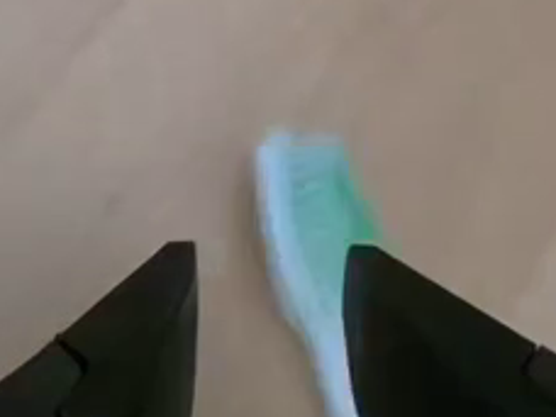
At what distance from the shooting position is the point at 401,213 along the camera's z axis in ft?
0.494

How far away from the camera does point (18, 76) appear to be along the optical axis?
0.127 meters

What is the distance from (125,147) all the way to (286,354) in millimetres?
45

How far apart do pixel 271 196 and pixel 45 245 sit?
0.132ft

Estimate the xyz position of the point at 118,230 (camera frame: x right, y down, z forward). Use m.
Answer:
(-0.027, 0.004, 0.130)

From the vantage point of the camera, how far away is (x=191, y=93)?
0.138m

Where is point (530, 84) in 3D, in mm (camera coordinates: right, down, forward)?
(51, -26, 165)

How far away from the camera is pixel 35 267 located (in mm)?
125

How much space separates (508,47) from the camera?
0.165 metres

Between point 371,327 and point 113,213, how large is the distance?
0.177 feet

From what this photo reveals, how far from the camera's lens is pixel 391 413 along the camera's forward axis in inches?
3.54

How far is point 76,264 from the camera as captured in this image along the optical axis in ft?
0.418

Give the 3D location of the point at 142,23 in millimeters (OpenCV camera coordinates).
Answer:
(-24, -33, 136)

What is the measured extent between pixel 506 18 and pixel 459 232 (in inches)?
1.84

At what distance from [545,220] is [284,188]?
56 millimetres

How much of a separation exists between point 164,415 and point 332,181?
0.077 meters

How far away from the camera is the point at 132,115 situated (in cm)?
13.4

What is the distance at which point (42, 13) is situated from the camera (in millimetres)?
130
